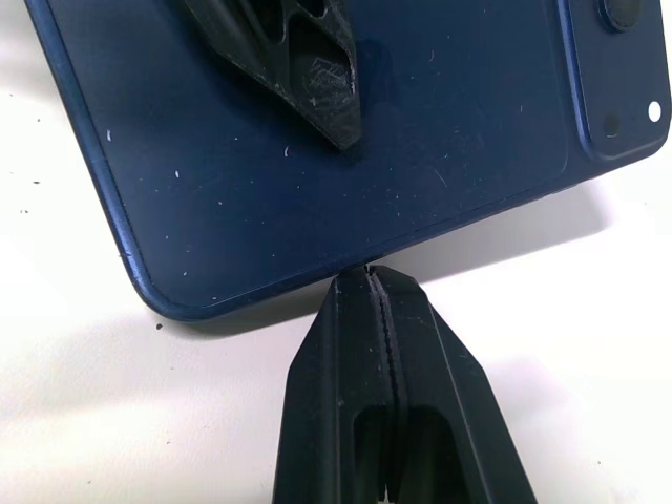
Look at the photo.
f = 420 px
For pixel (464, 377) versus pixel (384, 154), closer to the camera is pixel (464, 377).
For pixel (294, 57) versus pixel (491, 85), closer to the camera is pixel (294, 57).
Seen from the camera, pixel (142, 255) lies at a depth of 3 inches.
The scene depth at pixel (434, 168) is 4 inches.
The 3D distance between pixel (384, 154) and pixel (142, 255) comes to 2 inches.
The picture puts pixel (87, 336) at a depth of 4 inches.
